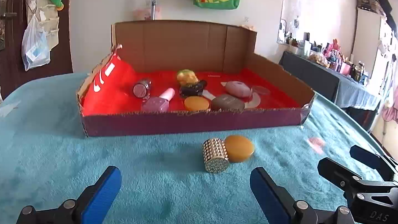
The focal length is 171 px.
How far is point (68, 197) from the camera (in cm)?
12.4
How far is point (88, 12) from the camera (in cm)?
94.5
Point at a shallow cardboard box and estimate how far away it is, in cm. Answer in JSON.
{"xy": [191, 123], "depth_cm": 20.9}
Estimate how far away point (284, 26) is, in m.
1.128
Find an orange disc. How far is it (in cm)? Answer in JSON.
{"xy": [197, 103], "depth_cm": 25.4}
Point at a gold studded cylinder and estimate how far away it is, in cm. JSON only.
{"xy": [216, 155], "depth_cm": 16.3}
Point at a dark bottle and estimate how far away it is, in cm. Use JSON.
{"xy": [192, 88], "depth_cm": 28.7}
